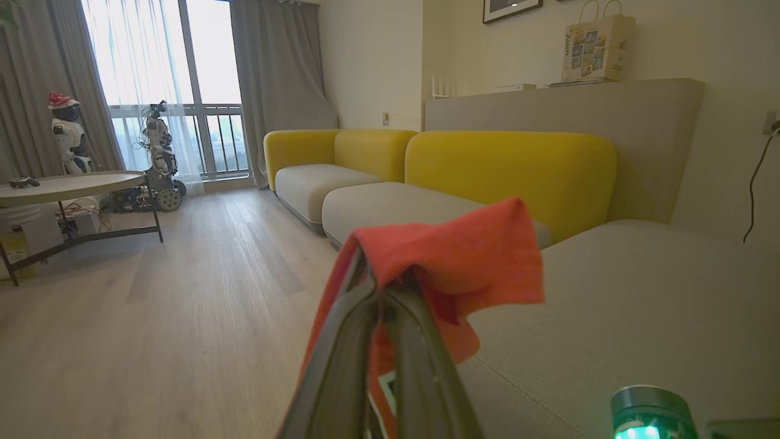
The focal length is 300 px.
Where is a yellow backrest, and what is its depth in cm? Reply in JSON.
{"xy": [553, 168], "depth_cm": 116.8}
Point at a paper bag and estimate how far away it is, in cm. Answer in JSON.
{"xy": [599, 40], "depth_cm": 133.6}
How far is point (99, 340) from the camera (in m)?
1.059
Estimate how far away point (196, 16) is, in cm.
302.4
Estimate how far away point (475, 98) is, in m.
1.822
